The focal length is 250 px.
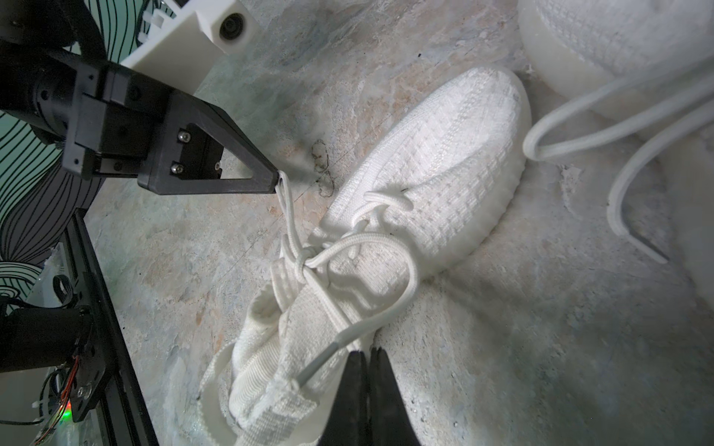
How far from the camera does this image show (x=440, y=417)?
133mm

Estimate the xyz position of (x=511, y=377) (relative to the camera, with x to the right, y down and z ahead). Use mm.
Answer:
(73, 73, 124)

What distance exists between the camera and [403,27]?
0.221 metres

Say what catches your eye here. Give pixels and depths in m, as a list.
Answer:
- knot (305, 264): 0.131 m

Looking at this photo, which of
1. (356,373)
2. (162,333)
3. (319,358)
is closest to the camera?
(356,373)

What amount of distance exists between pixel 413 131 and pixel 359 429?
0.137 metres

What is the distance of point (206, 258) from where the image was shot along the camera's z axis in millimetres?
264

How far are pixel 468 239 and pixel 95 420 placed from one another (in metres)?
0.416

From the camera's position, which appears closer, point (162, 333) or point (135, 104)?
point (135, 104)

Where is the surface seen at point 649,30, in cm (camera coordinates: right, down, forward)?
(10.5, -6.5, 9.1)

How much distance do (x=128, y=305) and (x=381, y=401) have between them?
1.272ft

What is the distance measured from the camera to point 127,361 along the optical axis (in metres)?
0.281

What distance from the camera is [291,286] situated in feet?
0.441

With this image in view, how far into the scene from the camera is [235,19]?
0.584ft

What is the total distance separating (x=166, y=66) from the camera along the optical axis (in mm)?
177

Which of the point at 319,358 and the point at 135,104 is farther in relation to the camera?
the point at 135,104

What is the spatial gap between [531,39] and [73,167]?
0.924 feet

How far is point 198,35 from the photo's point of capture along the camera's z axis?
178 mm
